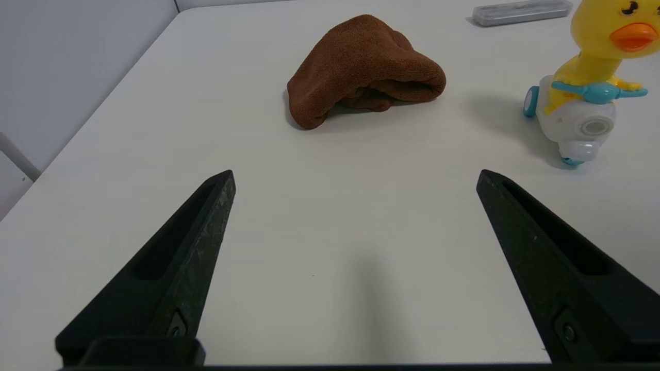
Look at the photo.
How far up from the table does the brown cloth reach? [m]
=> approx. 0.064 metres
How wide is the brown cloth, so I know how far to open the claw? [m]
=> approx. 0.082 metres
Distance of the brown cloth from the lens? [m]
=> approx. 0.264 metres
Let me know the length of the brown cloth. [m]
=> approx. 0.123 metres
